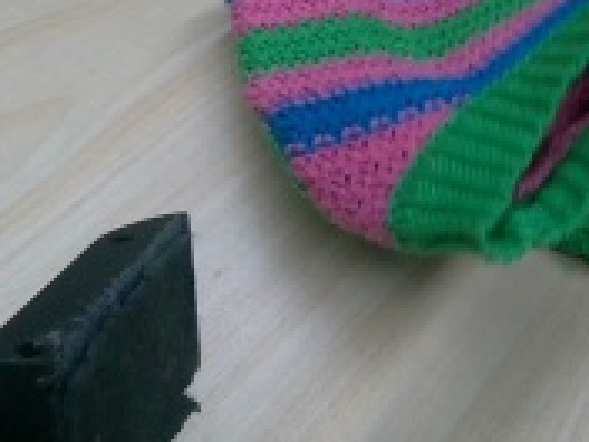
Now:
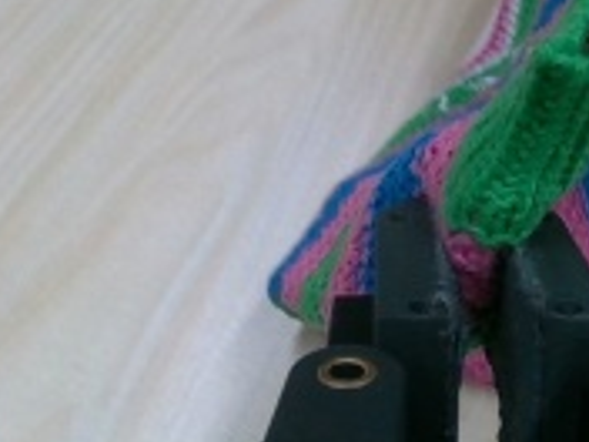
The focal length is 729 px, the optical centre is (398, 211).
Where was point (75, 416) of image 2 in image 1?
[76, 108]
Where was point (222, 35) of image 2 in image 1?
out of view
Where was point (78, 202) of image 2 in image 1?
out of view
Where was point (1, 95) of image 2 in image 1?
out of view
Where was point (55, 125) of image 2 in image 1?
out of view
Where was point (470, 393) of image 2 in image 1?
hidden
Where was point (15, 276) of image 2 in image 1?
out of view
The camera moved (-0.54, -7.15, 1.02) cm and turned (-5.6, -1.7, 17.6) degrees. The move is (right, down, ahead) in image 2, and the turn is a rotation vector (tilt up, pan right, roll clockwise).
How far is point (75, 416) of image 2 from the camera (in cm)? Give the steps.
In image 1: (76, 108)
Lens distortion: small
Without the rotation = (76, 108) rotated by (5.6, 1.7, -17.6) degrees = (71, 137)
Disparity in y = 137 - 416 = -279 px
Pixels from centre = 137 - 211 = -74 px
Depth = (focal length · move down - pixels from centre · move ahead) / disparity = (729 · (-7.15) - (-74) · 1.02) / (-279) = (-5212.35 - (-75.48)) / (-279) = -5136.87 / (-279) = 18.4 cm
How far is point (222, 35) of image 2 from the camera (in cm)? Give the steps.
In image 1: out of view, so can't triangulate
Depth ≈ 25.1 cm
